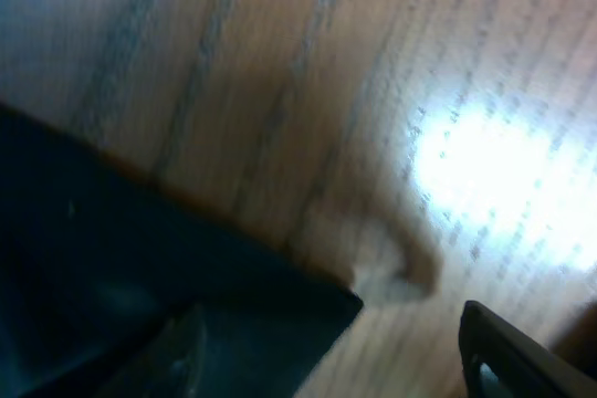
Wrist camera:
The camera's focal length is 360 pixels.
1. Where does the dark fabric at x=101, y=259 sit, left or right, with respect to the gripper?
Hmm, left.
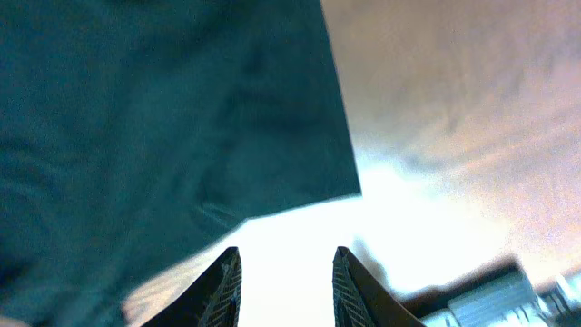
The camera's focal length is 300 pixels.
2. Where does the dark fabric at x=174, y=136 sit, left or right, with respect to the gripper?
Hmm, left.
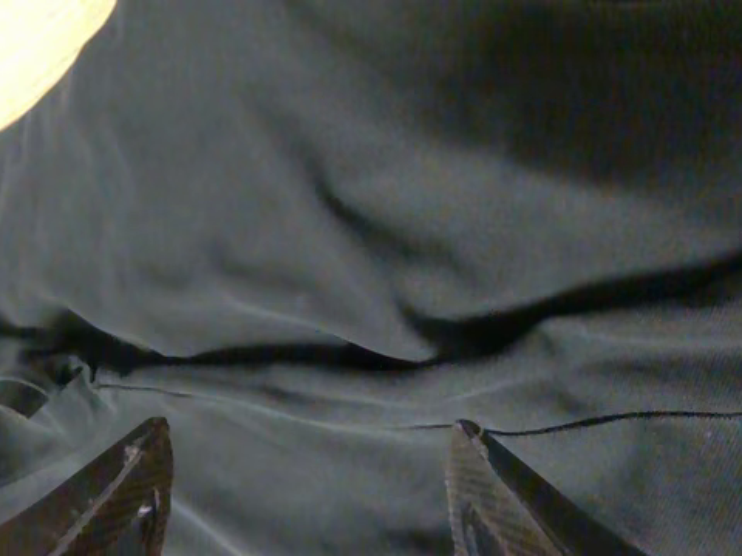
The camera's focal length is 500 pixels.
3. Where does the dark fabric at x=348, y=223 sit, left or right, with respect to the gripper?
Hmm, right.
